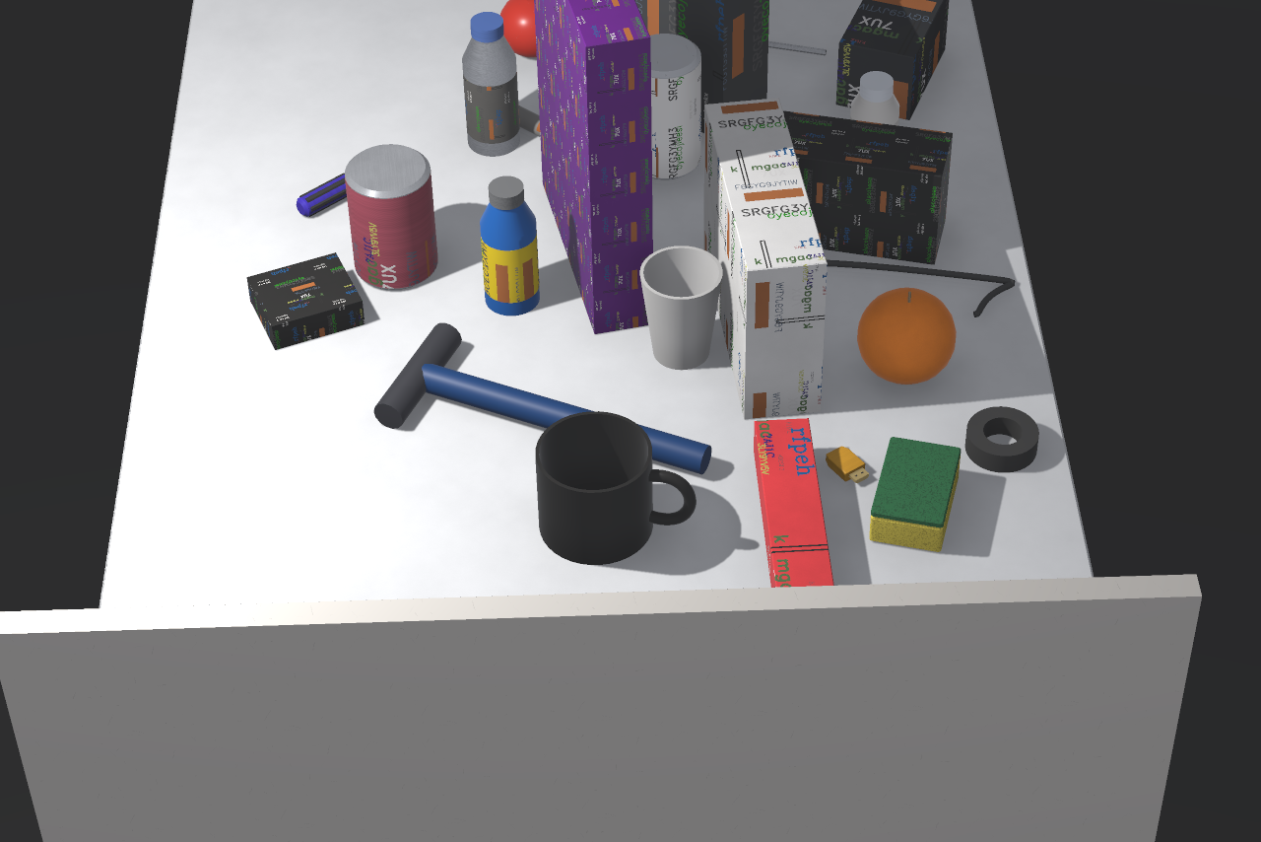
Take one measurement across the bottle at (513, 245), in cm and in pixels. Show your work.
Real span: about 4.7 cm
Edges: (482, 247), (537, 244)
Span in pixels = sqrt((537 - 482)^2 + (247 - 244)^2) = 55 px
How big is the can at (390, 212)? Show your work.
Real span: about 12.7 cm
Edges: (385, 144), (397, 289)
Span in pixels = sqrt((397 - 385)^2 + (289 - 144)^2) = 145 px
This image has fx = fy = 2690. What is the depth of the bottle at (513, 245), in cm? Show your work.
Depth = focal length * real span / span in pixels = 2690 * 4.7 / 55 = 229.9 cm
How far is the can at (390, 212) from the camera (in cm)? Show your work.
Depth = focal length * real span / span in pixels = 2690 * 12.7 / 145 = 235.6 cm
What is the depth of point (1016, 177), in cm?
397.7
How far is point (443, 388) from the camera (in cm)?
224.2
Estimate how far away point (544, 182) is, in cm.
245.6
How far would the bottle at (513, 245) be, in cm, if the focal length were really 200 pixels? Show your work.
Depth = focal length * real span / span in pixels = 200 * 4.7 / 55 = 17.1 cm
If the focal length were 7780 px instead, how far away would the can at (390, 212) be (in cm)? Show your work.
Depth = focal length * real span / span in pixels = 7780 * 12.7 / 145 = 681.4 cm
